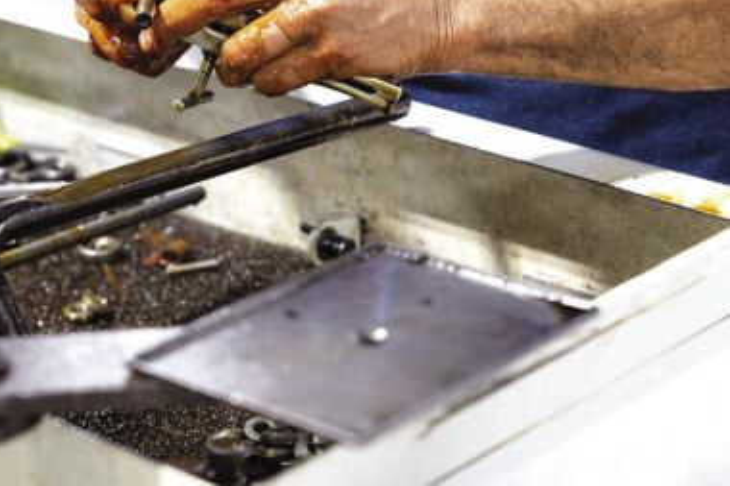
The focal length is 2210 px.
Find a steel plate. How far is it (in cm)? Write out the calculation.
Position in the image: (340, 346)
Endpoints: (137, 369), (583, 308)
Apparent size = √((583 − 137)² + (369 − 308)²) = 450 px
Real size ≈ 20.4 cm
Distance = focal length × real size ÷ apparent size = 2210 × 20.4 ÷ 450 = 100.2 cm
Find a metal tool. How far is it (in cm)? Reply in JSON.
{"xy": [129, 193], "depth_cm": 122.3}
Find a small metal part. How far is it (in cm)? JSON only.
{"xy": [39, 375], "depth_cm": 96.1}
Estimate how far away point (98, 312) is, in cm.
135.2
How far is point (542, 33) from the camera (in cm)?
132.9
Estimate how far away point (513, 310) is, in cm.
104.0
